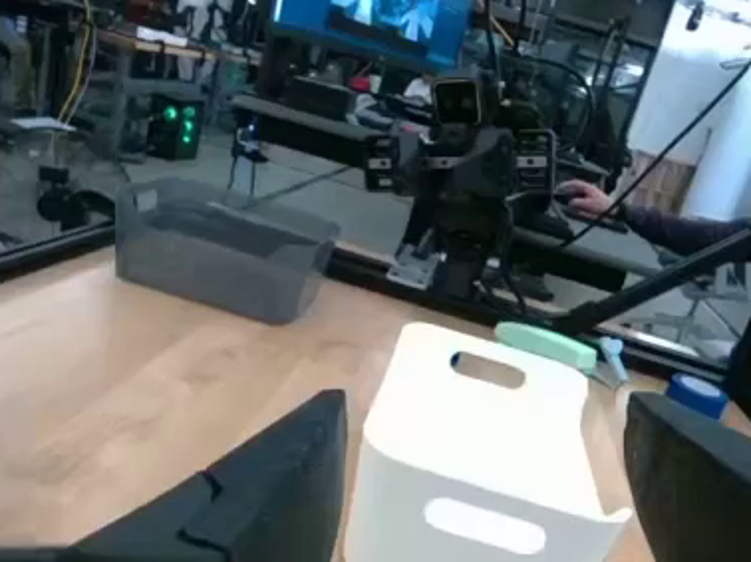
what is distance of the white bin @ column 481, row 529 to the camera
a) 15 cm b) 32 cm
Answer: b
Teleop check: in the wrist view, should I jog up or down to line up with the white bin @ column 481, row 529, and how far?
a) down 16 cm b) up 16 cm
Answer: a
